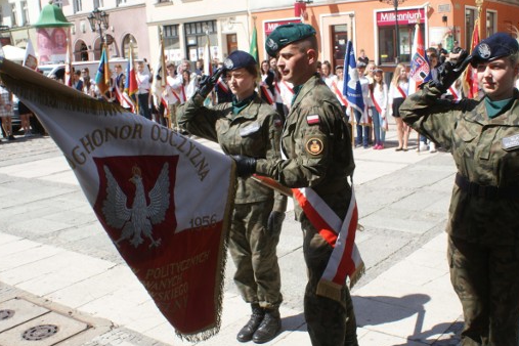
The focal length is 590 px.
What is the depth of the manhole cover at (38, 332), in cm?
463.3
